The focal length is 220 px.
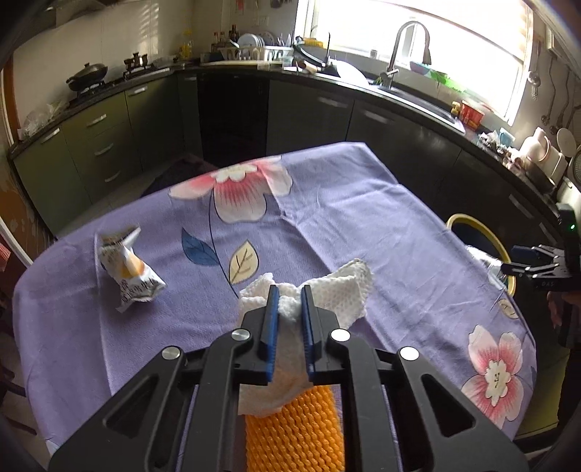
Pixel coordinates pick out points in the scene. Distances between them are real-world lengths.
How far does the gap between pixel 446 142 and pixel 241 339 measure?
0.78 metres

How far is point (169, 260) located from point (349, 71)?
1.04m

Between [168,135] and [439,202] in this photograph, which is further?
[168,135]

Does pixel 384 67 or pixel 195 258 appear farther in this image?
pixel 384 67

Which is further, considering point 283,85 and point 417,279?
point 283,85

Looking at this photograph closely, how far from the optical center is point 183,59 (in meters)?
1.28

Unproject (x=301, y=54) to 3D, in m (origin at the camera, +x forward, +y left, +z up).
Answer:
(0.797, -0.060, 0.871)

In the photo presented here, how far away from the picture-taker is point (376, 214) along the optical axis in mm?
292

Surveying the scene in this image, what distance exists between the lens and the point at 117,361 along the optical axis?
13.2cm

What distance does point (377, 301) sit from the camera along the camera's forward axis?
0.21 m

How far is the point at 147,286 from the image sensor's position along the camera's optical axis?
0.557 ft

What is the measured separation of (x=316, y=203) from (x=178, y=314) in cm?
21.2

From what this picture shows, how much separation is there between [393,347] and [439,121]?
711 millimetres

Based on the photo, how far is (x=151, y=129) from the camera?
3.989 ft

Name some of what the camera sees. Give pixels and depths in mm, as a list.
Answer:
- wrapper [127, 269]: 159 mm
- table [381, 225]: 279 mm

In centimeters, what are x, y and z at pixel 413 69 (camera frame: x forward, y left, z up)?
(79.6, -66.7, 89.8)

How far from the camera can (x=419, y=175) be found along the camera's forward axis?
0.67 m

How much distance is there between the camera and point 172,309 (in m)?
0.18
